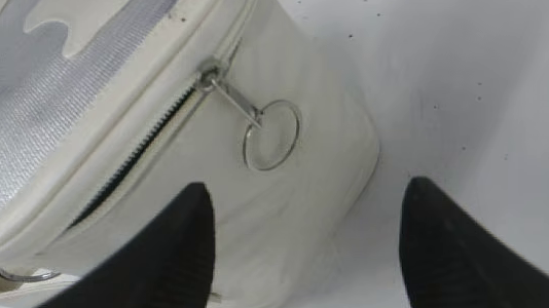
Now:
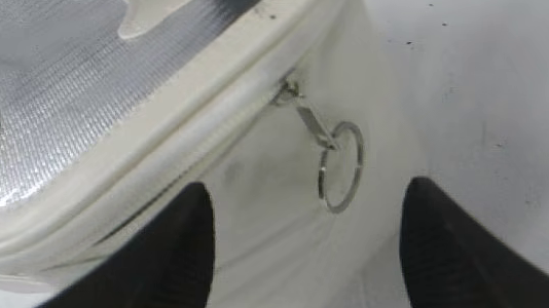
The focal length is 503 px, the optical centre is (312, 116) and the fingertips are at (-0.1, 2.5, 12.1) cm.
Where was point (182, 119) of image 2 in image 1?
[122, 114]
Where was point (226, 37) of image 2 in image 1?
[147, 42]
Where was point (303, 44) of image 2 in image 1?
[212, 37]
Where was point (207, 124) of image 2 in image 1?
[142, 115]
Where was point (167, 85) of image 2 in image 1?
[109, 91]
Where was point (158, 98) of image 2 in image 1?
[104, 101]
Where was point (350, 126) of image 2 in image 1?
[285, 103]
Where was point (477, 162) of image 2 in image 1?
[417, 123]
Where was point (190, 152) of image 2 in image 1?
[131, 141]
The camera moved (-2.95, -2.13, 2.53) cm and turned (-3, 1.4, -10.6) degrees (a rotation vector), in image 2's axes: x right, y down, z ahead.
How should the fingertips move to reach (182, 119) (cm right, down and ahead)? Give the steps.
Match in image 1: (122, 114)
Lens distortion: small
With the camera's turn undone = (122, 114) rotated by (3, -1.4, 10.6) degrees = (113, 51)
Shift in x = 113 − 182 = -69 px
Pixels from centre = 113 − 312 = -199 px
Depth = (focal length × move right − pixels from centre × move ahead) ÷ shift = (503 × (-2.95) − (-199) × 2.53) ÷ (-69) = (-1483.85 − (-503.47)) ÷ (-69) = -980.38 ÷ (-69) = 14.2 cm
Right of the camera = (x − centre x) × depth ÷ focal length = (182 − 312) × 14.2 ÷ 503 = -3.7 cm
Down from the camera = (y − centre y) × depth ÷ focal length = (119 − 116) × 14.2 ÷ 503 = 0.1 cm
From the fingertips = (right, down, depth) − fingertips = (-3.7, 0.1, 14.2) − (-0.1, 2.5, 12.1) = (-3.6, -2.4, 2.1) cm
Would the fingertips close on that exact spot? no
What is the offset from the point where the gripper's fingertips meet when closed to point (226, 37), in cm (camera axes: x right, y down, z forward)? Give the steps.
Match in image 1: (147, 42)
Lens distortion: small
With the camera's turn undone = (147, 42) rotated by (3, -1.4, 10.6) degrees = (151, -17)
Shift in x = 151 − 226 = -75 px
Pixels from centre = 151 − 312 = -161 px
Depth = (focal length × move right − pixels from centre × move ahead) ÷ shift = (503 × (-2.95) − (-161) × 2.53) ÷ (-75) = (-1483.85 − (-407.33)) ÷ (-75) = -1076.52 ÷ (-75) = 14.4 cm
Right of the camera = (x − centre x) × depth ÷ focal length = (226 − 312) × 14.4 ÷ 503 = -2.5 cm
Down from the camera = (y − centre y) × depth ÷ focal length = (37 − 116) × 14.4 ÷ 503 = -2.3 cm
From the fingertips = (right, down, depth) − fingertips = (-2.5, -2.3, 14.4) − (-0.1, 2.5, 12.1) = (-2.4, -4.8, 2.3) cm
Would the fingertips close on that exact spot? no
